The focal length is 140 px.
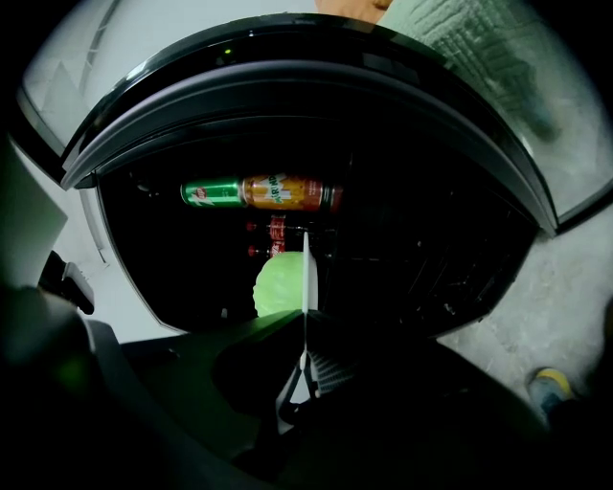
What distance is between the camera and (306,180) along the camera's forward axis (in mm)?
147

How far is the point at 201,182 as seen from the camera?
0.148m

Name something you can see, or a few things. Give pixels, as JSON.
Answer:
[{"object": "fridge", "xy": [288, 81]}, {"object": "green can", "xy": [213, 194]}, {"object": "orange can", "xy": [288, 192]}]

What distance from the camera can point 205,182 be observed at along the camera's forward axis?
14.8cm
